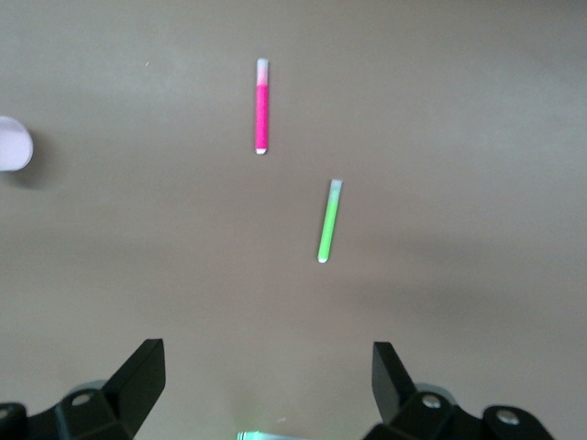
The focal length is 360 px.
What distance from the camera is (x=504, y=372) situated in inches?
24.26

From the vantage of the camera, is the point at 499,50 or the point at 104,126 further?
the point at 104,126

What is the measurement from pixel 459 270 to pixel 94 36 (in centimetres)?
66.7

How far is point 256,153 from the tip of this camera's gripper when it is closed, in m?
0.418

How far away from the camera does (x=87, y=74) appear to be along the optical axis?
0.527 metres

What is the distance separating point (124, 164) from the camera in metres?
0.555

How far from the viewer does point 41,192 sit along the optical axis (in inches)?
22.41

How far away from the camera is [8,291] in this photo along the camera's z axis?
2.000 ft

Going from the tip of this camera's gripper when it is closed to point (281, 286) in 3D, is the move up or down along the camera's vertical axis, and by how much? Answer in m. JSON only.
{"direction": "down", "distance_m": 0.049}

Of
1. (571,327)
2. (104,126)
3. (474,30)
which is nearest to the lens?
(474,30)

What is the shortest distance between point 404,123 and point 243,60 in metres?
0.254

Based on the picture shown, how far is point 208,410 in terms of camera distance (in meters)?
0.652

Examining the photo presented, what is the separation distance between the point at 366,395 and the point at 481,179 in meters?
0.421

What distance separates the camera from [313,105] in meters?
0.527

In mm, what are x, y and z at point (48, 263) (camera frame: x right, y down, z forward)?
(-420, 71, 596)

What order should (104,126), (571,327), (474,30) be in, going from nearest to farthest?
(474,30), (104,126), (571,327)

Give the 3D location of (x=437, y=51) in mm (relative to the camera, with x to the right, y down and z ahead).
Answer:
(203, -244, 506)

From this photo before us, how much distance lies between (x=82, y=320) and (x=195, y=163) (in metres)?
0.350

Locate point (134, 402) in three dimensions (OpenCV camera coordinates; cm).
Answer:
(-5.6, 6.3, 12.2)

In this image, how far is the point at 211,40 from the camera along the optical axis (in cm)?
51.2

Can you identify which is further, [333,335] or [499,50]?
[333,335]

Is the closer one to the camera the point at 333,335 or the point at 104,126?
the point at 104,126

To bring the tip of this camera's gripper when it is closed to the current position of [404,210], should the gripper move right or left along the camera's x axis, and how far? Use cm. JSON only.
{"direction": "right", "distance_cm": 18.2}

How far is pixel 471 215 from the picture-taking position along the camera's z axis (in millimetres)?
557

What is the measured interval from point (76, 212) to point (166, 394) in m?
0.362

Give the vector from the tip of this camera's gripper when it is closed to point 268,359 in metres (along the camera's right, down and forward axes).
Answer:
(-0.038, 0.184, 0.461)

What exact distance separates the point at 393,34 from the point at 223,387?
2.113 ft
